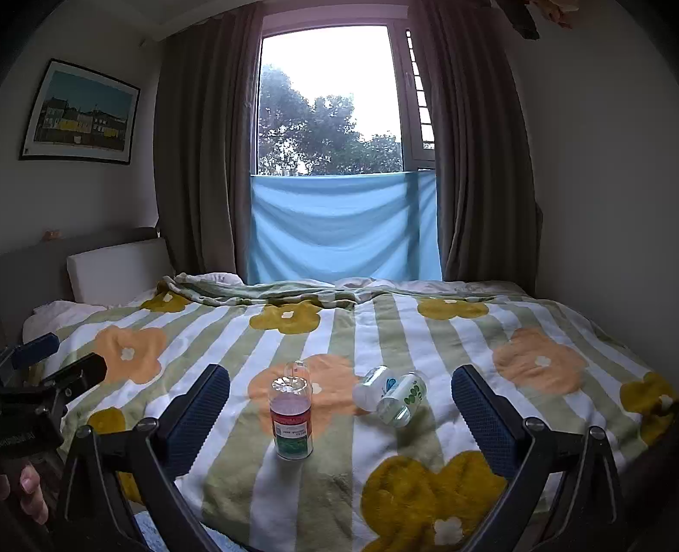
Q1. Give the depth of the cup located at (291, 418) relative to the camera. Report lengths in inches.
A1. 12.7 in

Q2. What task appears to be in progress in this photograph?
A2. A gripper appears to be approaching the containers on the bed, possibly to pick one up.

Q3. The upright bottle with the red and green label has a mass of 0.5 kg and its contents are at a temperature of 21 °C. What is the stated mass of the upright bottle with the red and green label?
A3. The stated mass of the bottle is 0.5 kg.

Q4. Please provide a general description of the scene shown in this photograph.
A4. The photograph shows a bedroom with a bed facing a window framed by dark curtains, with a light blue cloth covering the lower part of the window. Several clear containers rest on the patterned bedding, and a framed picture hangs on the left wall. Dark gripper jaws are visible in the foreground.

